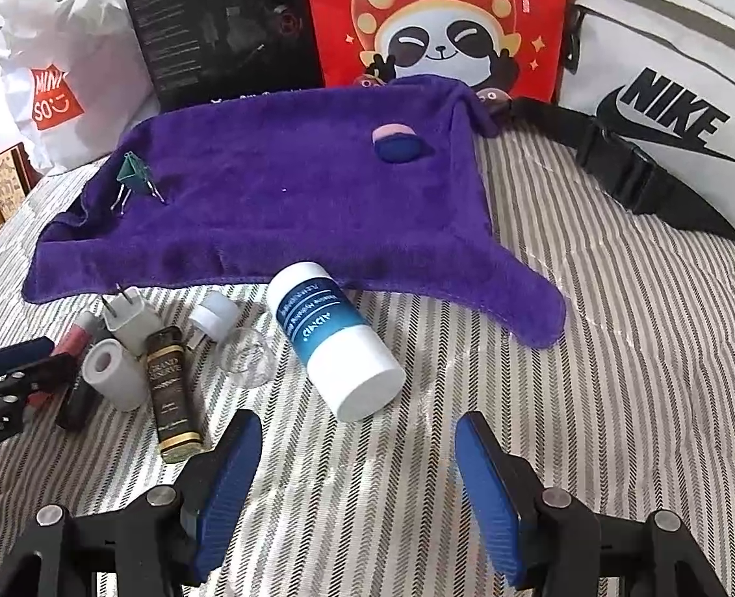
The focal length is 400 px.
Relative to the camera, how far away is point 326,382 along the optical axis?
16.2cm

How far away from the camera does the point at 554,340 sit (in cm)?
18.3

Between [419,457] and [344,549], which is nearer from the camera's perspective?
[344,549]

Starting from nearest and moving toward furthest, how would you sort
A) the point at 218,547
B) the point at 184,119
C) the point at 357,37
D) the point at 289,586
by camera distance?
1. the point at 218,547
2. the point at 289,586
3. the point at 357,37
4. the point at 184,119

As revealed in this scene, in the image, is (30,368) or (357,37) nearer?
(30,368)

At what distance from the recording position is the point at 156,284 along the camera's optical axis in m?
0.238

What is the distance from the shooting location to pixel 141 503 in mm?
65

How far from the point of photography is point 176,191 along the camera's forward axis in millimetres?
312

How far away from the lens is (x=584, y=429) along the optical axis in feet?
0.522

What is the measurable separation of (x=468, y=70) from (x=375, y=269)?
9.47 inches

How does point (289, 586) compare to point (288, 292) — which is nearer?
point (289, 586)

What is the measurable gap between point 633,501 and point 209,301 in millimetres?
234

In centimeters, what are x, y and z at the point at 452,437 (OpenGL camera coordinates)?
(3.8, -6.1, -16.7)

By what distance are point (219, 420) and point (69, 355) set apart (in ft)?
0.392

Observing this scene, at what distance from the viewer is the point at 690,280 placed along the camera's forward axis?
0.208 m

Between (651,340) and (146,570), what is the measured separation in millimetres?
241

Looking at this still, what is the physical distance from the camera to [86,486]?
6.20 inches

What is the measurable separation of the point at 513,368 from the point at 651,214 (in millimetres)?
195

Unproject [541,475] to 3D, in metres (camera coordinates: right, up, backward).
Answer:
(0.076, -0.076, -0.149)

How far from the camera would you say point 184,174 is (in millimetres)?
329

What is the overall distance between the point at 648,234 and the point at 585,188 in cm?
6.3

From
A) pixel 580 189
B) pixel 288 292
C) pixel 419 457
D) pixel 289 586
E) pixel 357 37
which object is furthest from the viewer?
pixel 357 37

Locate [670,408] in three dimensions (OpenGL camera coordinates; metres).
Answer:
(0.157, -0.055, -0.157)
